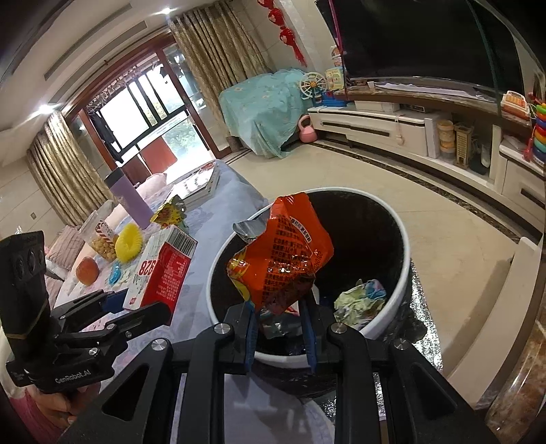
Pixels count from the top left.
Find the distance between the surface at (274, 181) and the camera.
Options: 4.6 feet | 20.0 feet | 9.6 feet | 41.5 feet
4.6 feet

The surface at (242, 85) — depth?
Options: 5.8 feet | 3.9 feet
5.8 feet

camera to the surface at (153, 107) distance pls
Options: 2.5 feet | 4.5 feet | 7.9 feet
7.9 feet

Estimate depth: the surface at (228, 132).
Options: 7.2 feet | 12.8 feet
7.2 feet

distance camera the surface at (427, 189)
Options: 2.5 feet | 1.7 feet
2.5 feet

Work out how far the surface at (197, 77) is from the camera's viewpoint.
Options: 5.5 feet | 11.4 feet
5.5 feet

